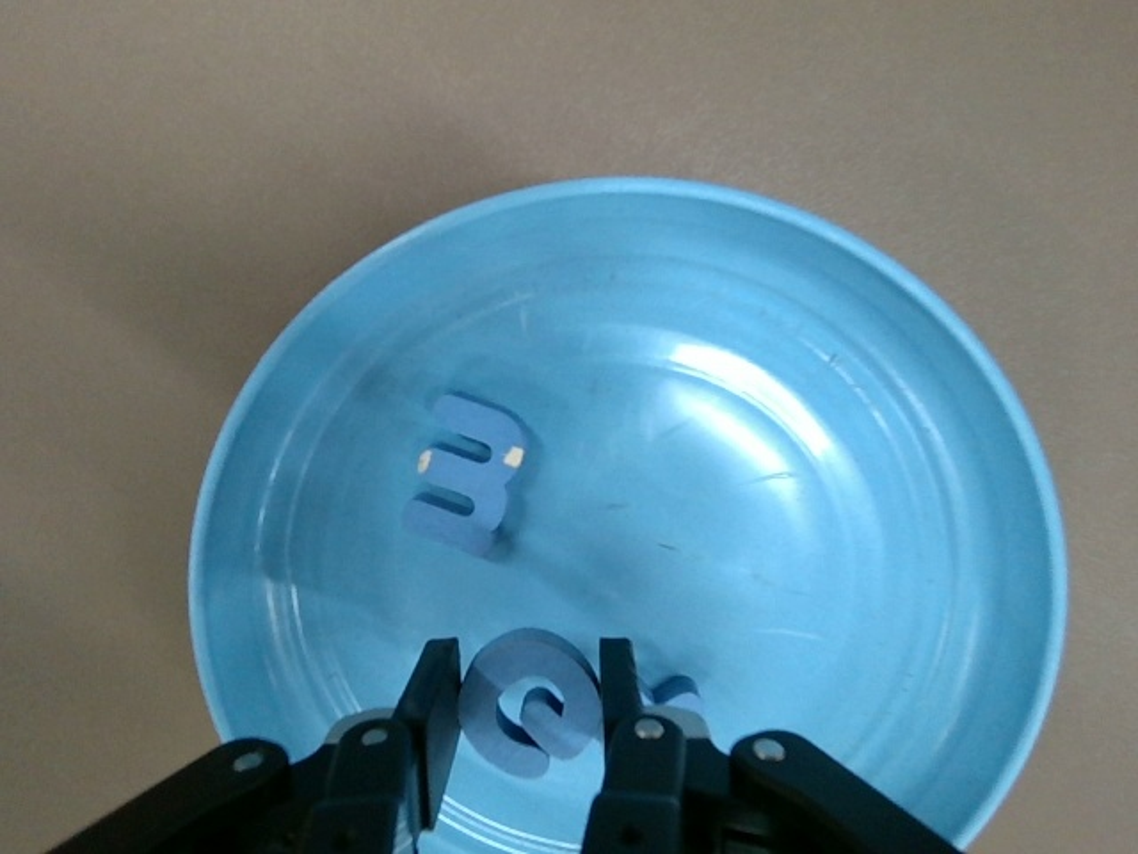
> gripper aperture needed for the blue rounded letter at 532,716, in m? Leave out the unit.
0.030
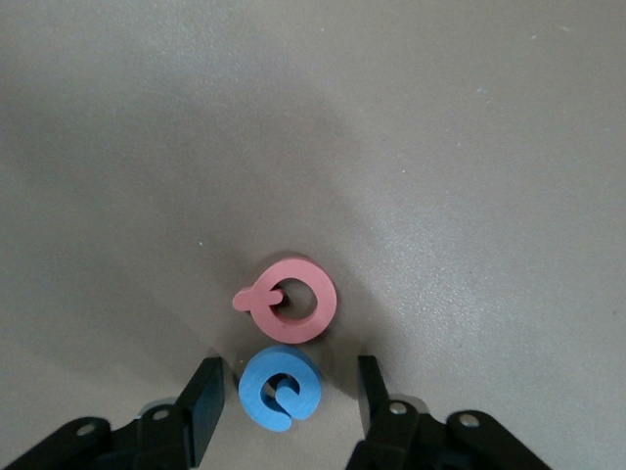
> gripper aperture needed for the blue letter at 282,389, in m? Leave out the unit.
0.032
